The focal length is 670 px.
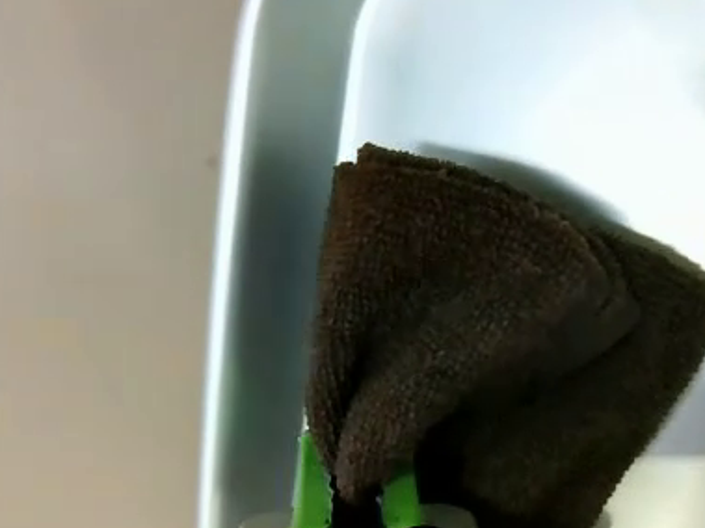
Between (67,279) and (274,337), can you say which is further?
(67,279)

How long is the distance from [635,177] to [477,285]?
0.042 metres

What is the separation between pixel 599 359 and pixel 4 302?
0.241 m

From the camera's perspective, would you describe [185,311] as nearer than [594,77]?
No

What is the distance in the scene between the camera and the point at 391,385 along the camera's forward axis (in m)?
0.123

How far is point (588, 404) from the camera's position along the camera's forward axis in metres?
0.130

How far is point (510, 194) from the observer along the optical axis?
0.415 ft

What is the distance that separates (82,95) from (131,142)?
0.032 metres

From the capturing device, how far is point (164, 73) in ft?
0.652

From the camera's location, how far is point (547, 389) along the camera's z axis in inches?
5.07

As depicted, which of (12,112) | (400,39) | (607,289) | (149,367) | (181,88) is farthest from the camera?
(12,112)

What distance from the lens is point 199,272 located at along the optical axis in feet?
0.659

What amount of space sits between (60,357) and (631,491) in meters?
0.209

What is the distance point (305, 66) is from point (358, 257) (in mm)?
53

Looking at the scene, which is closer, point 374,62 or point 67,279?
point 374,62

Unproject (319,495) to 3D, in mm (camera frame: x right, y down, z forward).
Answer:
(-6, 42, 119)

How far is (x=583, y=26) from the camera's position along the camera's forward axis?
0.434 ft

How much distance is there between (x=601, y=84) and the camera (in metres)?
0.132

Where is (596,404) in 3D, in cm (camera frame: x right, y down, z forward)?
(4.9, 2.8, 12.9)

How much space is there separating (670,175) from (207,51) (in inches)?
5.16

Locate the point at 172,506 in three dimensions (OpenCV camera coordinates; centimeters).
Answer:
(-6.3, 8.6, 22.4)

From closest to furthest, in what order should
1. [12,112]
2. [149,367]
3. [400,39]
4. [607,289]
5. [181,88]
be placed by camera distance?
[607,289] < [400,39] < [181,88] < [149,367] < [12,112]

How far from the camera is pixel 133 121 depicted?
0.209 meters
